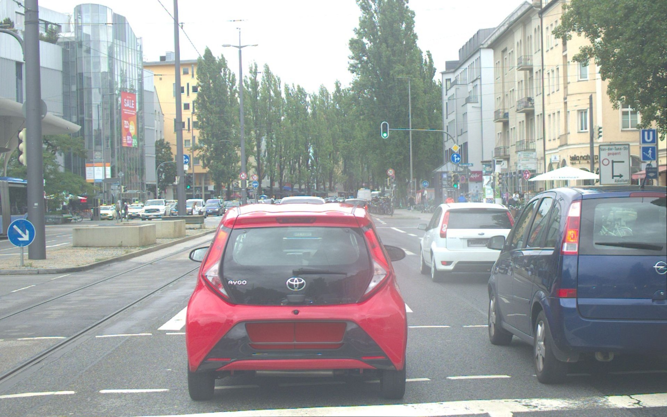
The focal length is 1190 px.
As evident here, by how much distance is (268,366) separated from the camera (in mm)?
7901

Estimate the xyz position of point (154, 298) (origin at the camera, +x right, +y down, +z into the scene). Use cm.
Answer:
(-269, 143, 1812)

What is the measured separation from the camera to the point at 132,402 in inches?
347

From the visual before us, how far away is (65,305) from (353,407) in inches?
364

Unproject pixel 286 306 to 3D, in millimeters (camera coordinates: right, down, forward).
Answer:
(-305, 694, 8115)

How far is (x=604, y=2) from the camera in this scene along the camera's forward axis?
37388mm

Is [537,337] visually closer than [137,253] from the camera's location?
Yes

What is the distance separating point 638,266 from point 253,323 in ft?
9.50

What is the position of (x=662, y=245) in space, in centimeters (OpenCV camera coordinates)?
(259, 32, 932)

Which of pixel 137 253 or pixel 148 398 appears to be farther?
pixel 137 253

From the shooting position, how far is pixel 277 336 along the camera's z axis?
318 inches

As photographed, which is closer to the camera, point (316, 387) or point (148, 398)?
point (316, 387)

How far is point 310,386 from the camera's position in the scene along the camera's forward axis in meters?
8.42

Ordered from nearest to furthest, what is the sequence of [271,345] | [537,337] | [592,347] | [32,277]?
[271,345]
[592,347]
[537,337]
[32,277]

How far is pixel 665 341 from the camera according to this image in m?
8.73

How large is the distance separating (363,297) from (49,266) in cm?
1810

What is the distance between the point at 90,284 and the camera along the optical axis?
21353 mm

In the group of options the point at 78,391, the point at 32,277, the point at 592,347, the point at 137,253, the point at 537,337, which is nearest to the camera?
the point at 592,347

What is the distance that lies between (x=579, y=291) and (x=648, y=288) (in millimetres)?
502

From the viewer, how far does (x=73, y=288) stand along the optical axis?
67.0 ft

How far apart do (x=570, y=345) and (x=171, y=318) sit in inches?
282

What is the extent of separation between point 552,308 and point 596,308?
0.35m

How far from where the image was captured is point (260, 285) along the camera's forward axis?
814 centimetres
